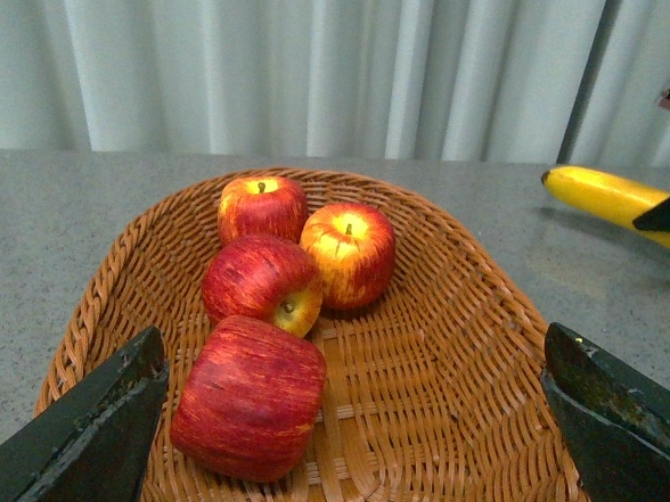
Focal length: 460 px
Prompt: Where is the brown wicker basket at pixel [435, 413] relative to my fingertips, in my own frame?
Response: Right 6.3 centimeters, down 14.1 centimeters, forward 9.0 centimeters

Prompt: Measure the sideways offset of the red apple at pixel [349, 239] from the jaws.
Response: Right 2.0 centimeters

Prompt: What about the long yellow banana at pixel [615, 199], within 70 centimeters of the jaw tips?
Response: Yes

Prompt: How far must the end effector move forward until its tips are level with the red apple at pixel [349, 239]?
Response: 17.3 centimeters

